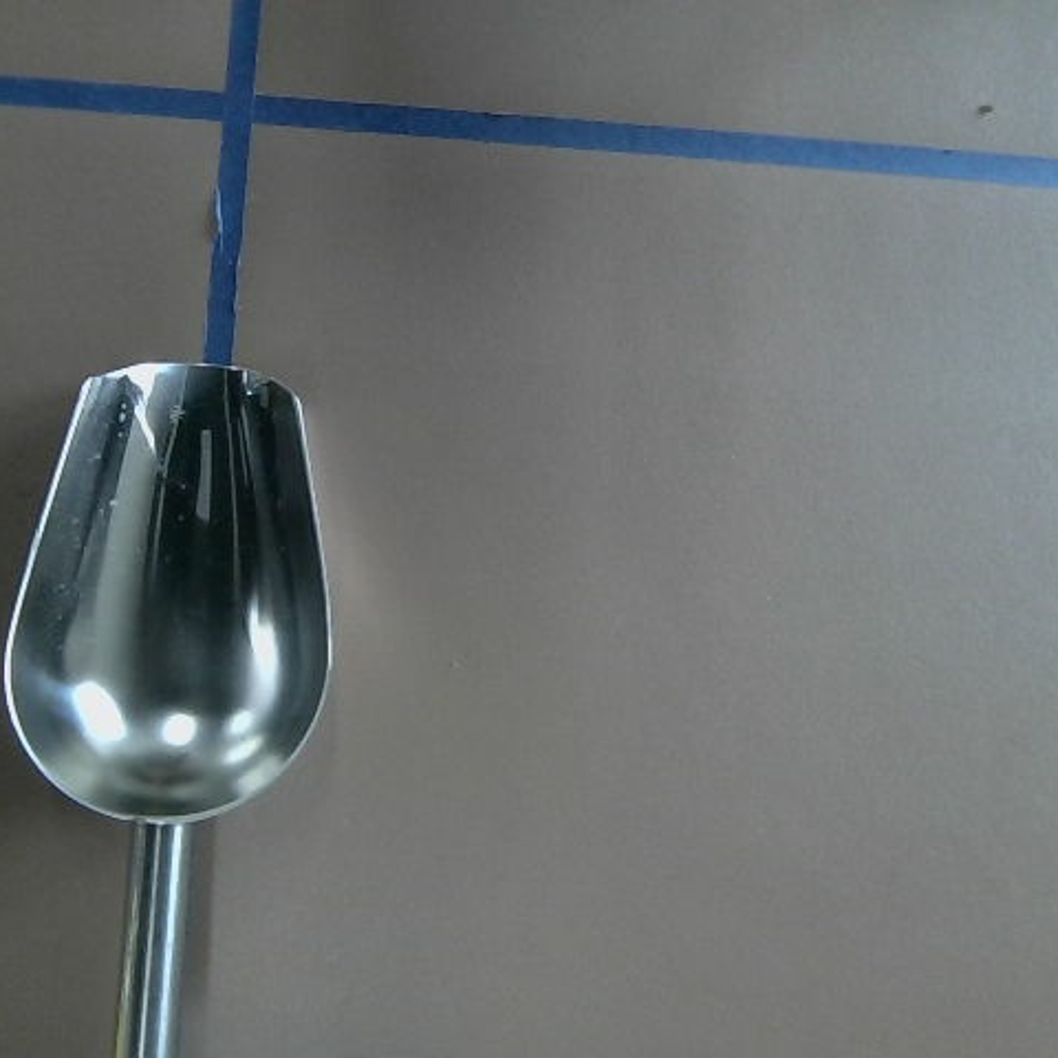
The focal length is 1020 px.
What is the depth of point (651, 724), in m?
0.358
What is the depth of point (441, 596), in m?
0.357
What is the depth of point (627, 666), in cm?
35.8
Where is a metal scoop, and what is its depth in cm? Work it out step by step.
Pixel: (168, 629)
Edge pixels: (7, 669), (300, 743)
Size in the image = sqrt((300 - 7)**2 + (743 - 669)**2) = 302 px
Actual size ~ 9.2 cm
Depth = focal length * actual size / size in the image = 1020 * 9.2 / 302 = 31.1 cm
